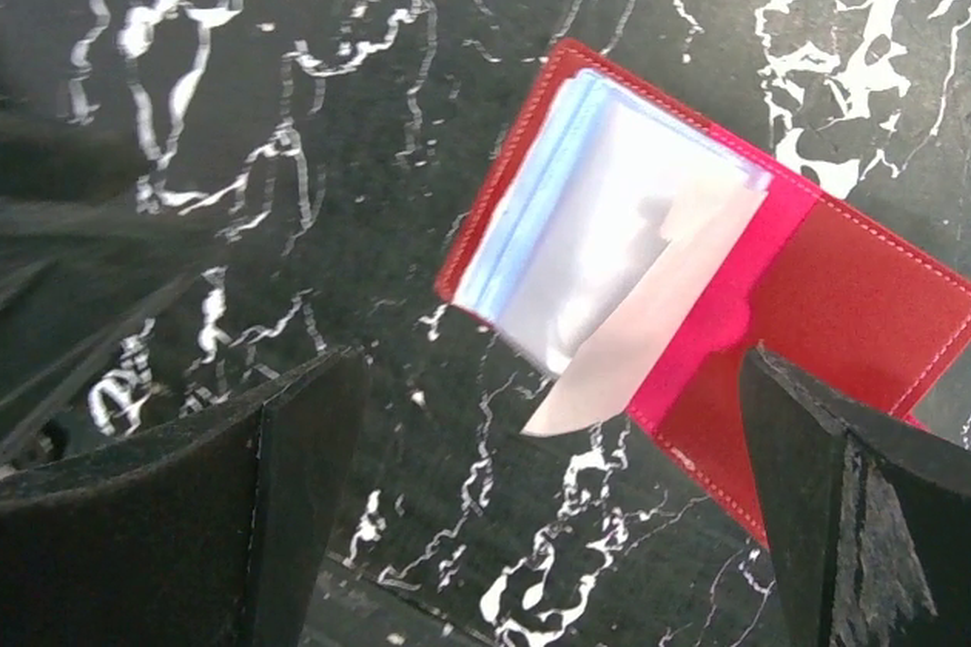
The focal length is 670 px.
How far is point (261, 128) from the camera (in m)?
0.256
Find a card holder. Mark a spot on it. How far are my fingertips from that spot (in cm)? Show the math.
Where the fingertips would meet: at (548, 363), depth ≈ 14.9 cm
Card holder: at (825, 291), depth ≈ 20.6 cm
Ahead = object depth - fingertip depth = 20.6 - 14.9 = 5.7 cm
Right of the fingertips ≈ 8.2 cm
Down from the fingertips ≈ -1.5 cm
Distance = sqrt(ahead^2 + right^2 + down^2) = sqrt(5.7^2 + 8.2^2 + (-1.5)^2) = 10.1 cm
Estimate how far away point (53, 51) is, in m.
0.267
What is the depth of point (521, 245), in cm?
23.2
